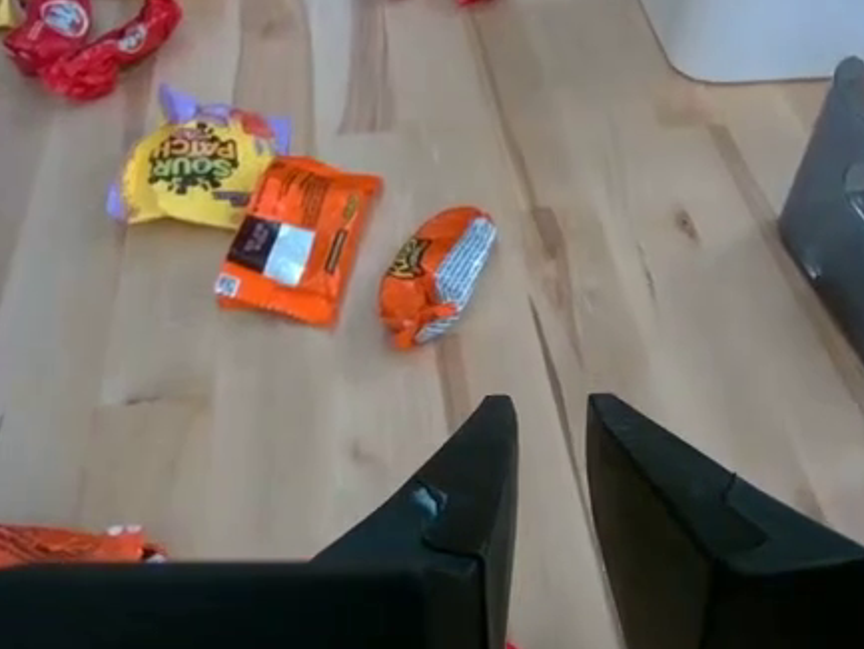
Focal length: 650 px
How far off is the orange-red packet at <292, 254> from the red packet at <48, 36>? It comes to 21.0 centimetres.
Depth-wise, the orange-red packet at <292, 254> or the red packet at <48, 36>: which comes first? That's the orange-red packet.
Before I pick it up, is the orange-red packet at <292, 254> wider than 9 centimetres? no
